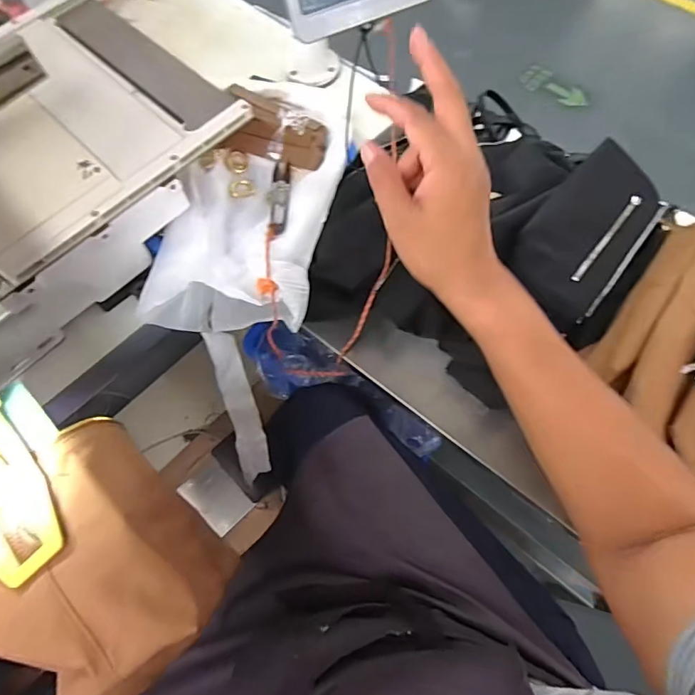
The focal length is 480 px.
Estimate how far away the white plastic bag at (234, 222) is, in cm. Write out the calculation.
Edges: (282, 83), (215, 331)
Actual size ≈ 30.9 cm
Size in pixels = sqrt((282 - 215)^2 + (331 - 83)^2) = 257 px
Depth = focal length * actual size / size in pixels = 480 * 30.9 / 257 = 57.7 cm
